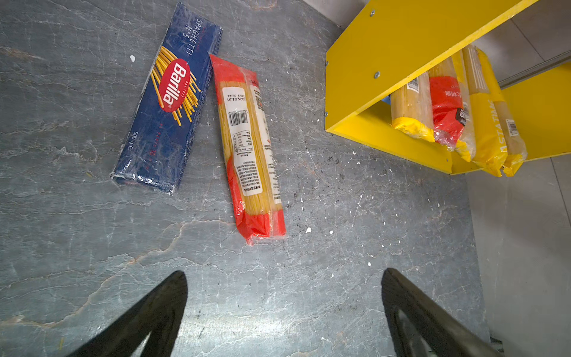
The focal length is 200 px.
1. Give the straight-line distance between the narrow spaghetti box located at (171, 98) and the tool tip. I need it in centimeters. Tell me briefly.
27 centimeters, roughly.
